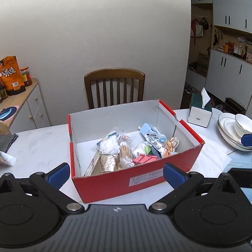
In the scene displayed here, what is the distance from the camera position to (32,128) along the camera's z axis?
0.713 m

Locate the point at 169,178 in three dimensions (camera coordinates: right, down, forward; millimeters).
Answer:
(40, 46, 119)

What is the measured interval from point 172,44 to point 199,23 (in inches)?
80.53

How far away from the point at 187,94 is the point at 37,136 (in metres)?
2.675

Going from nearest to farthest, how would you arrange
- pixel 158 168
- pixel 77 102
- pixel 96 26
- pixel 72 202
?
pixel 72 202
pixel 158 168
pixel 96 26
pixel 77 102

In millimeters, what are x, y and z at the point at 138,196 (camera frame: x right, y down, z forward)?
(30, 158, 298)

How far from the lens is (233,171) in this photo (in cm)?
10.7

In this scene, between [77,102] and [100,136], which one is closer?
[100,136]

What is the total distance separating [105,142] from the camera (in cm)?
35.7

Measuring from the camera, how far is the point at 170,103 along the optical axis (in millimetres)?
1402

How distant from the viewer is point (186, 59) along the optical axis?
45.44 inches

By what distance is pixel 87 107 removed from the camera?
1181 millimetres

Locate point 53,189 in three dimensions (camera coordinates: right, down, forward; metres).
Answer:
(-0.041, 0.036, 0.069)

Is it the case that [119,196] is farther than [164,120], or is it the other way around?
[164,120]

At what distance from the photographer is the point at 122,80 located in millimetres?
1109

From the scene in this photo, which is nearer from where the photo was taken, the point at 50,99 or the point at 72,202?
the point at 72,202

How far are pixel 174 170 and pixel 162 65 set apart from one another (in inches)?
47.03

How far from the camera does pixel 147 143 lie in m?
0.369

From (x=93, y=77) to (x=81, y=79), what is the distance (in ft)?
0.326

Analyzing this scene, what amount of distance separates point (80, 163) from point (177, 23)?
4.068ft

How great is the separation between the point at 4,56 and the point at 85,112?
968 millimetres

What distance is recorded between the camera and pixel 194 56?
246.7cm

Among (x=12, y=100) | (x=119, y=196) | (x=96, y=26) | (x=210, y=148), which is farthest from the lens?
(x=96, y=26)
